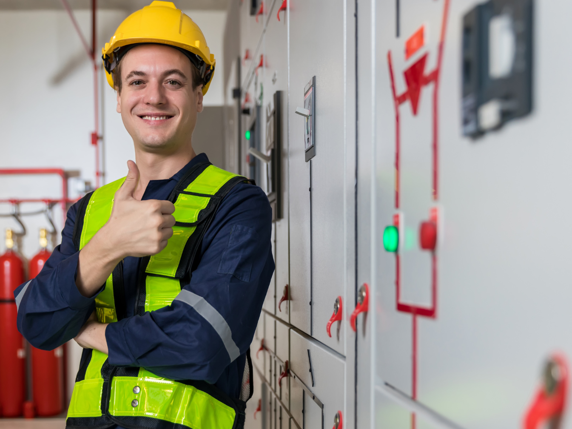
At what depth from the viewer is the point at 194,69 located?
157 centimetres

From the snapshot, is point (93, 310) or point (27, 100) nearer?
point (93, 310)

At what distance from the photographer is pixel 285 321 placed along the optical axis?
88.5 inches

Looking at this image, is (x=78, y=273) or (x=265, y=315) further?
(x=265, y=315)

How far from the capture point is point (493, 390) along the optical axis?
65cm

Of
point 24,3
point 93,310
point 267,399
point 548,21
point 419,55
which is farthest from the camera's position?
point 24,3

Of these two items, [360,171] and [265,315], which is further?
[265,315]

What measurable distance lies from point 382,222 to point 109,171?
202 inches

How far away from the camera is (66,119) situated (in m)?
5.82

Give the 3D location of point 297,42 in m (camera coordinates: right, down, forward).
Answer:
(0.04, -0.56, 1.92)

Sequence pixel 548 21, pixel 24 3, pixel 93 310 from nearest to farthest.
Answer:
pixel 548 21
pixel 93 310
pixel 24 3

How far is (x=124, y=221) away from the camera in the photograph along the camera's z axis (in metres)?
1.21

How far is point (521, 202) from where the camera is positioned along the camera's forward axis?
597 mm

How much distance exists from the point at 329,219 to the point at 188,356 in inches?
19.7

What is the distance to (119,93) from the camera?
1585mm

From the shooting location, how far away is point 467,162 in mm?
714

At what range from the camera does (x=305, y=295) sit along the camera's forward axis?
1846 mm

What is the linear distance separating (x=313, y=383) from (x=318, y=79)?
2.81 feet

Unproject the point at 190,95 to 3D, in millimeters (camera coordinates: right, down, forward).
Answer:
(-244, -303, 1524)

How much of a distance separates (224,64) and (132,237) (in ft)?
15.5

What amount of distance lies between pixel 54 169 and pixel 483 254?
5.51m

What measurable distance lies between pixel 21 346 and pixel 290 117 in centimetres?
428

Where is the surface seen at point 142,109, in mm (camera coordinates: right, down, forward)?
(-353, -259, 1481)
